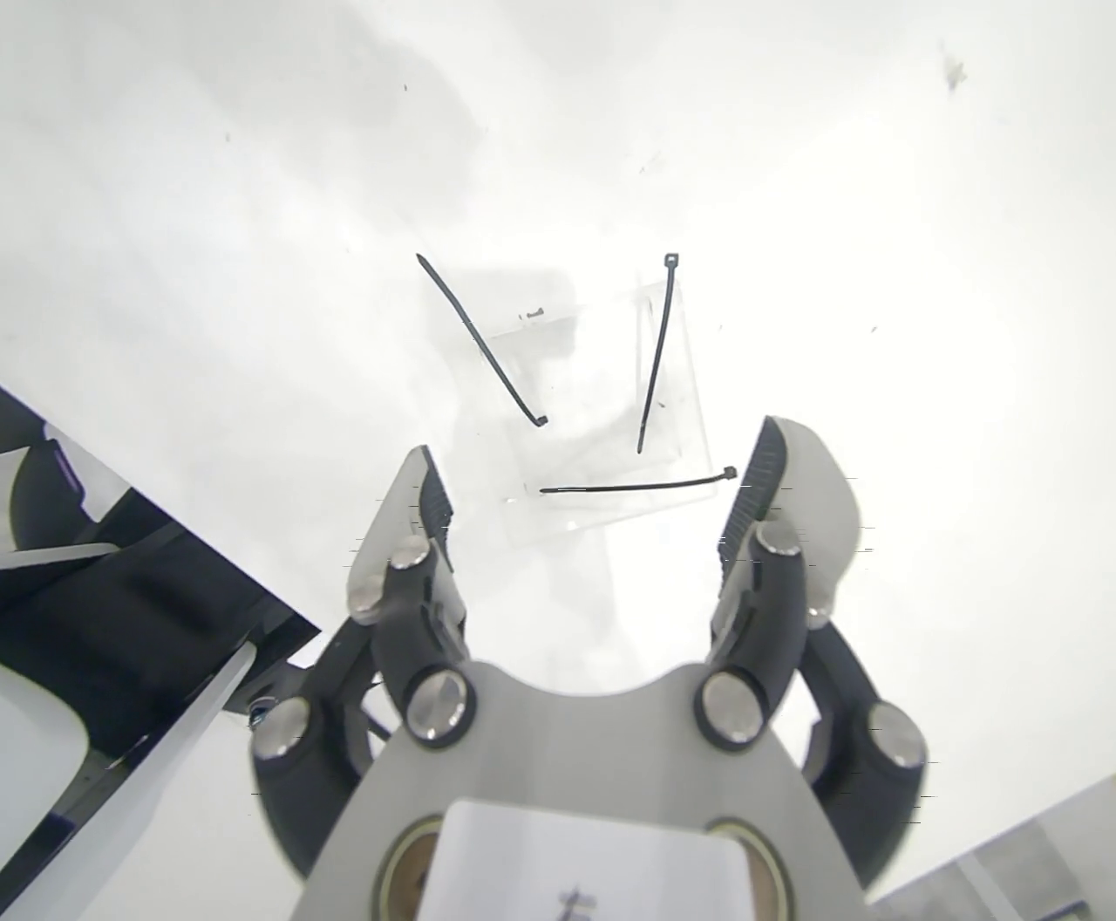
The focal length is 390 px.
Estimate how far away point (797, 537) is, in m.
0.080
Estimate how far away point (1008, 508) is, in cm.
22.1
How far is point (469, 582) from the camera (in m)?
0.215
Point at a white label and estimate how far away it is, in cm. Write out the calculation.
Location: (501, 862)
Opposite edges: (433, 860), (746, 860)
Size in pixels = 746 - 433 = 313 px
Actual size ~ 3.5 cm
Distance = focal length * actual size / size in pixels = 390 * 3.5 / 313 = 4.4 cm
